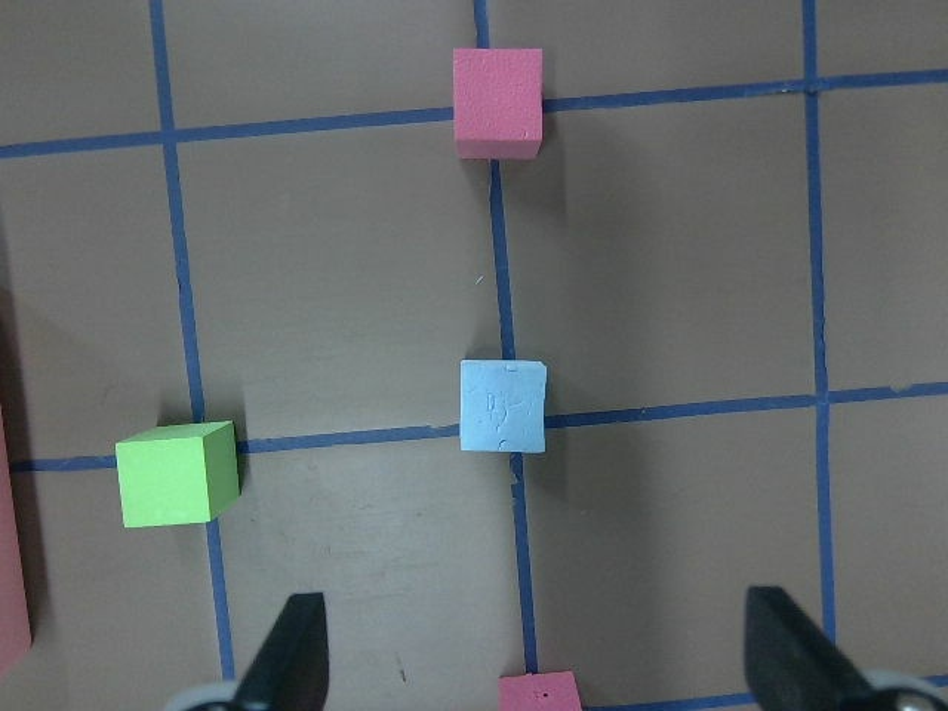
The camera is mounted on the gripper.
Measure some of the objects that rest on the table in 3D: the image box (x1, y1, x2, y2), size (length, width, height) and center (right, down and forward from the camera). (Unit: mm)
1. pink block: [453, 49, 542, 160]; [62, 56, 63]; [15, -169, 476] mm
2. green cube: [116, 421, 238, 527]; [63, 62, 73]; [-209, 80, 507] mm

